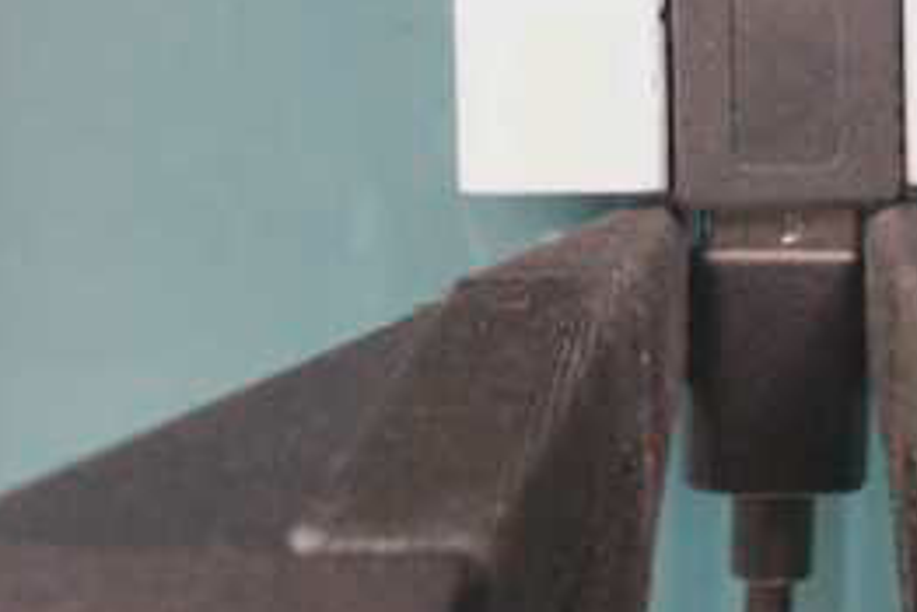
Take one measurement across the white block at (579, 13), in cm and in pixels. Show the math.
Actual size ≈ 1.2 cm
Opposite edges: (456, 13), (659, 13)
Size in pixels = 659 - 456 = 203 px
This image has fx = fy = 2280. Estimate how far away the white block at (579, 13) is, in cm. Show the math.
Depth = focal length * actual size / size in pixels = 2280 * 1.2 / 203 = 13.5 cm
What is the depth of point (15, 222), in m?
0.17
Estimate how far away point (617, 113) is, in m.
0.14
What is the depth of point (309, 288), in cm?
16.8
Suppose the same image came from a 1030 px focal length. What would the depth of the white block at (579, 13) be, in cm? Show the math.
Depth = focal length * actual size / size in pixels = 1030 * 1.2 / 203 = 6.1 cm
